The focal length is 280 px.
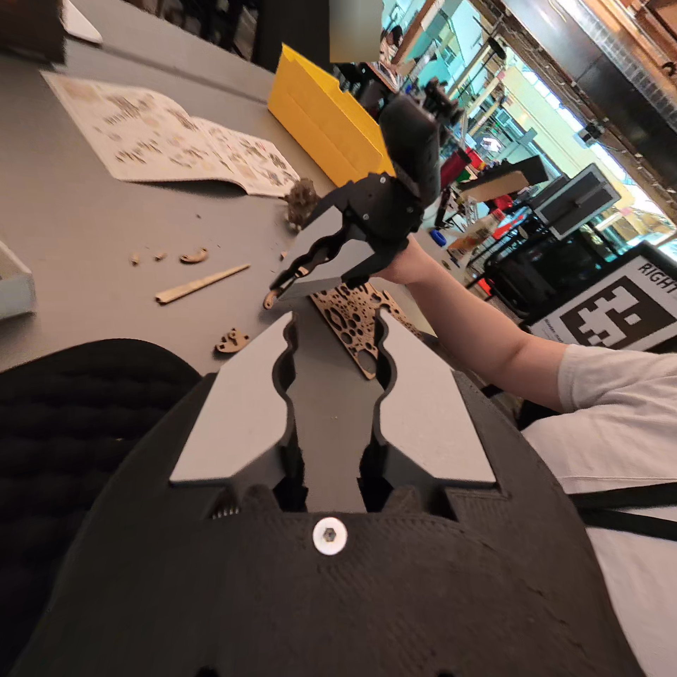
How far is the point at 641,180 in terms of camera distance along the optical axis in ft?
16.06

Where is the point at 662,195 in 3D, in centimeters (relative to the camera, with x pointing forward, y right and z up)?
(484.4, 552.9, 244.4)

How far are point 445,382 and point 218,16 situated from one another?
274.3 centimetres

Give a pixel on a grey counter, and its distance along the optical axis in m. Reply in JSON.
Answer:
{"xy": [110, 227], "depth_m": 0.226}

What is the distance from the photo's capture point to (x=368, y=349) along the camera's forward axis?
1.124 feet

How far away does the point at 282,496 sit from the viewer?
178mm

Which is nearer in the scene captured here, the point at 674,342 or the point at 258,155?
the point at 258,155

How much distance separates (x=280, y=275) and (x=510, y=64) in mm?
7298

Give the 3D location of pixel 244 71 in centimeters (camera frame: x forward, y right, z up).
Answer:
(63.1, -20.9, 59.2)

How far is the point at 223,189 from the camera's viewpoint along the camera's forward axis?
0.35 meters

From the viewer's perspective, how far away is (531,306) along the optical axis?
208.0cm

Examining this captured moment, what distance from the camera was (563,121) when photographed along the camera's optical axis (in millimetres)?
5000

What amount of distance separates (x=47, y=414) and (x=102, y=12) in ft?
1.97

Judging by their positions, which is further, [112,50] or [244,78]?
[244,78]

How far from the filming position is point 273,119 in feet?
1.90

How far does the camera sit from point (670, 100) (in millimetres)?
3780

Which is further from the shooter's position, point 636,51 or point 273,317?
point 636,51

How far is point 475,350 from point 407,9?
24.121 ft
